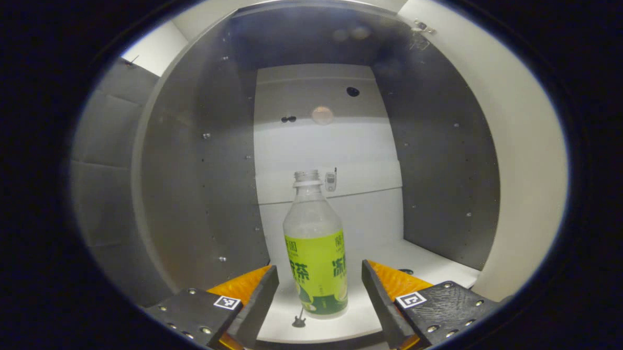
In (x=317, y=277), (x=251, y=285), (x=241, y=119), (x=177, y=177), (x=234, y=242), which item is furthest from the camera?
(x=241, y=119)

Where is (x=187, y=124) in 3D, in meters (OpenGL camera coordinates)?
(-0.127, 0.060, -0.130)

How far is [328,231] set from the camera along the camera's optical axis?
15.4cm

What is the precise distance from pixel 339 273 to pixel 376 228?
10.97 inches

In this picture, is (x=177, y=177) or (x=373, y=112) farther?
(x=373, y=112)

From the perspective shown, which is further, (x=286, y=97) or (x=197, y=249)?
(x=286, y=97)

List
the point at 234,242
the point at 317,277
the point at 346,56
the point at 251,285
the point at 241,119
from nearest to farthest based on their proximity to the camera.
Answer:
the point at 251,285
the point at 317,277
the point at 234,242
the point at 241,119
the point at 346,56

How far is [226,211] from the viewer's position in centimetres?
20.8

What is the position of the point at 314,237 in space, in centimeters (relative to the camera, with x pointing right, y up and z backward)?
(0.3, -6.8, -14.8)

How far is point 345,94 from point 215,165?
1.319 feet

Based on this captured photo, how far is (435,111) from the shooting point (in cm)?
23.0

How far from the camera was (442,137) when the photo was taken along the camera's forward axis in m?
0.23

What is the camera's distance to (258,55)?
33.9 centimetres

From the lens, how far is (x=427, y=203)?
297mm

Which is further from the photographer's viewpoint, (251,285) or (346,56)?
(346,56)

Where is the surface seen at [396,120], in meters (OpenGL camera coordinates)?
(0.224, 0.166, -0.381)

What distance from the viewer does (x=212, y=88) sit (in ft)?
0.57

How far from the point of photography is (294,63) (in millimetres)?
415

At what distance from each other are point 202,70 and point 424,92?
0.38 m

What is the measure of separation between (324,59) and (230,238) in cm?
56.9

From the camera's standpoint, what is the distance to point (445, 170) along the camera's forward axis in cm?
23.8

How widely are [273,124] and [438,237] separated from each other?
48.9 cm

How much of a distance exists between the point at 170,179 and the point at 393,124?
1.577ft
